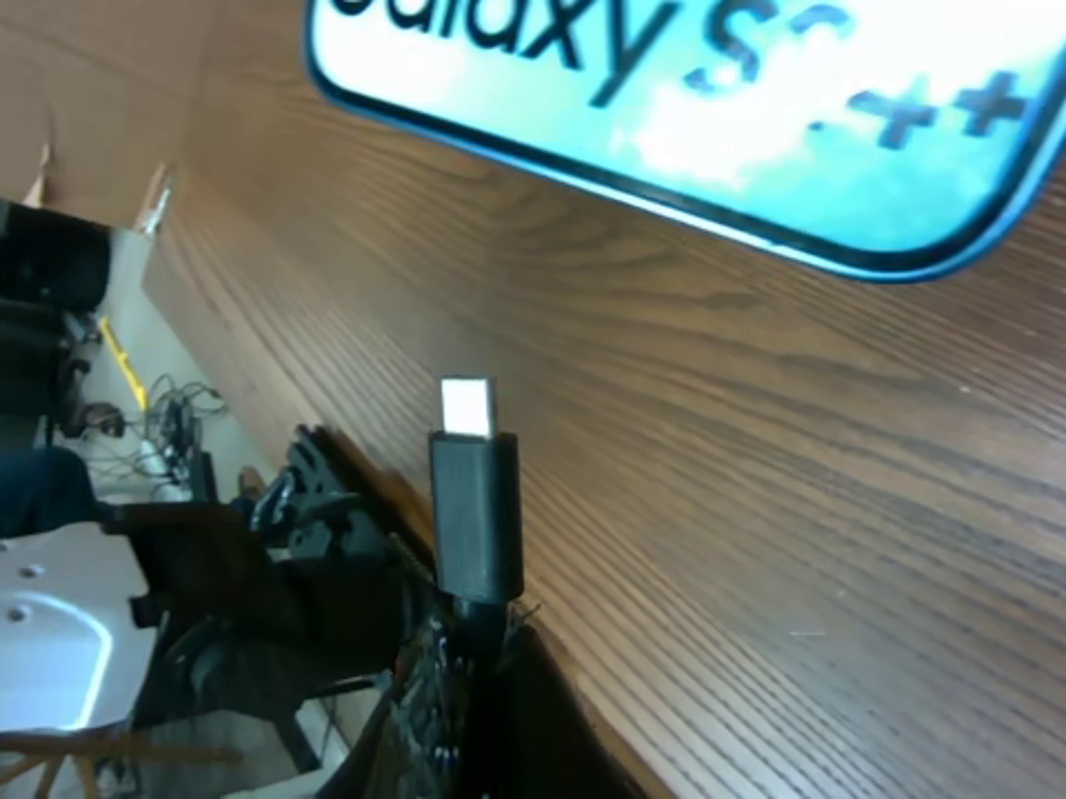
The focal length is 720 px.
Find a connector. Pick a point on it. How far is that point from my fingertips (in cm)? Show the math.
Where the fingertips would meet: pixel (496, 661), depth: about 9.5 cm
Connector: pixel (474, 500), depth: about 8.7 cm
Forward = object depth - fingertip depth = 8.7 - 9.5 = -0.8 cm
Right of the fingertips: about -0.3 cm
Down from the fingertips: about -2.2 cm
Distance = sqrt(forward^2 + right^2 + down^2) = sqrt((-0.8)^2 + (-0.3)^2 + (-2.2)^2) = 2.4 cm
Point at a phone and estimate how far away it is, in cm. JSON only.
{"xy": [749, 112], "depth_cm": 5.6}
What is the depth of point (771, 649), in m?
0.275
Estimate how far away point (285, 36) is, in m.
0.597
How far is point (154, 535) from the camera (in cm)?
29.3
